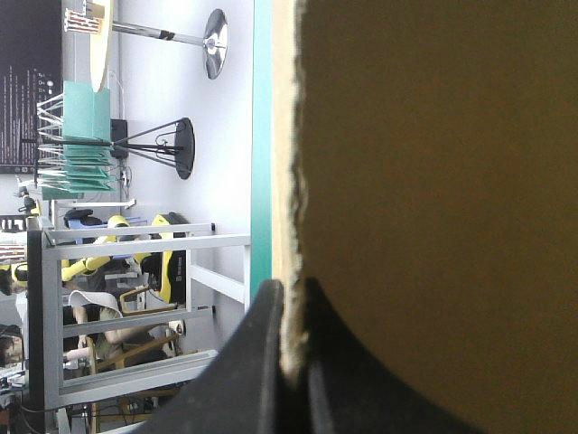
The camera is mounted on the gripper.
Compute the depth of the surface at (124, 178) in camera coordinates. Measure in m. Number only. 4.37
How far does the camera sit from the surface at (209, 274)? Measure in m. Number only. 2.84
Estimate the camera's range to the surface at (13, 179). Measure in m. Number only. 3.54
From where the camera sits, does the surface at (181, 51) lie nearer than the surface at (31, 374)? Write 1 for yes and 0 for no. 0
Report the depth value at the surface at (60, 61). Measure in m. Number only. 3.74
